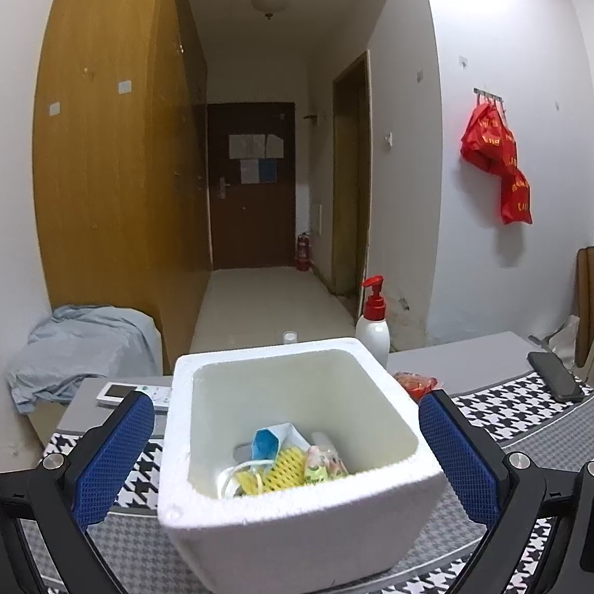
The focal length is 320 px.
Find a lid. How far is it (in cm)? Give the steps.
Pixel: (376, 306)
Edge pixels: (373, 276), (374, 321)
Size in pixels = √((374 - 373)² + (321 - 276)²) = 45 px
True size ≈ 5.4 cm
Depth = focal length × true size / size in pixels = 320 × 5.4 / 45 = 38.4 cm
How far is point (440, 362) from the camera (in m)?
0.54
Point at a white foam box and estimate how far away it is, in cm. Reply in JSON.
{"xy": [304, 538], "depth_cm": 14.2}
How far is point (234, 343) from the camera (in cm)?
219.4
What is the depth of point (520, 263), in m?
1.44
